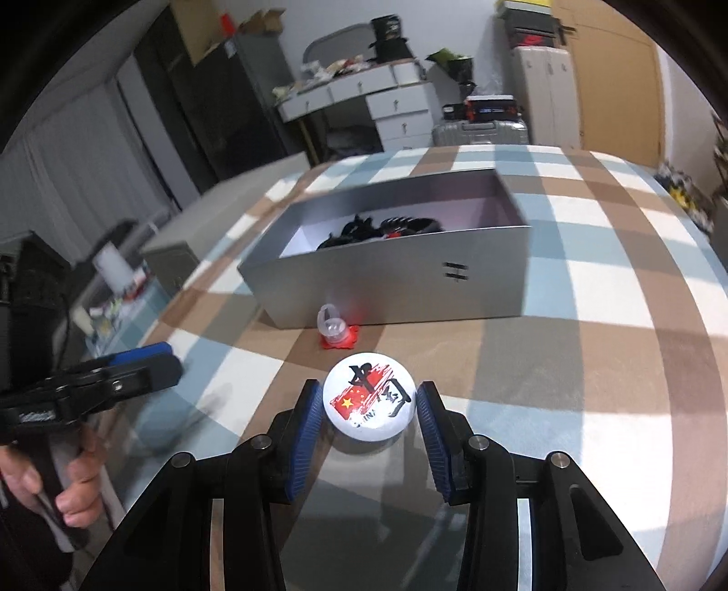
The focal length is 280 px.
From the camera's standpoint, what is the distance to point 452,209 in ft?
0.68

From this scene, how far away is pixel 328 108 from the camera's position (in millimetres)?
1704

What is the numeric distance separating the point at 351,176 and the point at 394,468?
45.5cm

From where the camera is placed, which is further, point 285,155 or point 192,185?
point 192,185

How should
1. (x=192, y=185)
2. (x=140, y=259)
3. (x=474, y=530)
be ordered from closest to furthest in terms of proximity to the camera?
(x=474, y=530), (x=140, y=259), (x=192, y=185)

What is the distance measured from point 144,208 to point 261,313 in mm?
3386

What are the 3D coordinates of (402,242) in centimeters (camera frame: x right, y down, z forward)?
(1.6, -3.7, 13.6)

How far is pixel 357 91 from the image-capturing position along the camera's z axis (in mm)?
1201

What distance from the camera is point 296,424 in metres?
0.09

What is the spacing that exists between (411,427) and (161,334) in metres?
0.32

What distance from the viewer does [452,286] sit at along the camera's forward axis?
0.15 metres

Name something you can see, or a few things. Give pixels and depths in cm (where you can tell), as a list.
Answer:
- white desk (394, 103): 122.5 cm
- open grey box (387, 291): 16.3 cm
- suitcase (478, 132): 101.7 cm
- clear dome (337, 332)
- round white badge (369, 403): 11.7 cm

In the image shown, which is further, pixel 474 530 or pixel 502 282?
pixel 502 282

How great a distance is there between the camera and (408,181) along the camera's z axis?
0.20 metres

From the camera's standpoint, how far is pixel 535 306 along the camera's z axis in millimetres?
160

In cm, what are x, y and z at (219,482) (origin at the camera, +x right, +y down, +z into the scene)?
(-4.4, 4.9, 6.2)

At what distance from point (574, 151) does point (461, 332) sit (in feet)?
1.50

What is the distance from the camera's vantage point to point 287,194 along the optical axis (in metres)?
0.49
